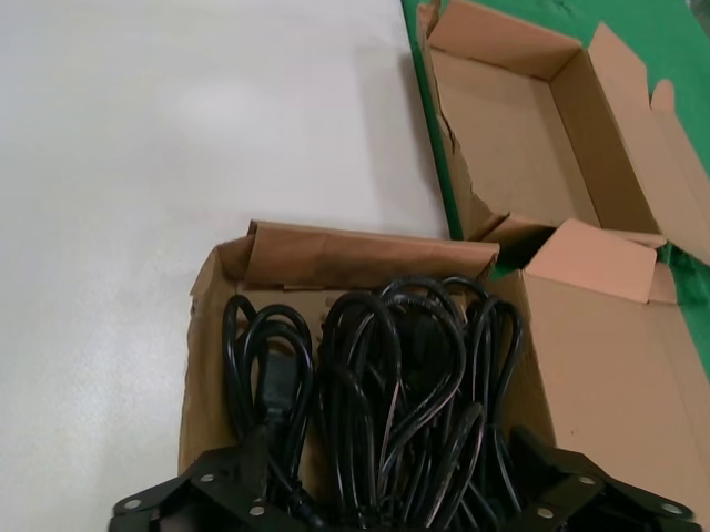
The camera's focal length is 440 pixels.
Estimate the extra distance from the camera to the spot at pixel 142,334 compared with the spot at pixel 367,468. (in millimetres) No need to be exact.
approx. 48 millimeters
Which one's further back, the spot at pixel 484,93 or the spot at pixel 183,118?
the spot at pixel 484,93
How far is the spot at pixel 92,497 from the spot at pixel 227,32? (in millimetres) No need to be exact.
approx. 365 millimeters
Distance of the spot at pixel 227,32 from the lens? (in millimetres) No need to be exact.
approx. 382 millimeters
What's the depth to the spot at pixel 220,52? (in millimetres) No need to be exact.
approx. 371 millimeters
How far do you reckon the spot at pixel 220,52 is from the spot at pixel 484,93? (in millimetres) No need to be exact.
approx. 264 millimeters
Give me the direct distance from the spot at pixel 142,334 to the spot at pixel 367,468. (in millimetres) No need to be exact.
approx. 156 millimeters
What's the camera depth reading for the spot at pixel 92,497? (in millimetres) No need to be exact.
approx. 223 millimeters
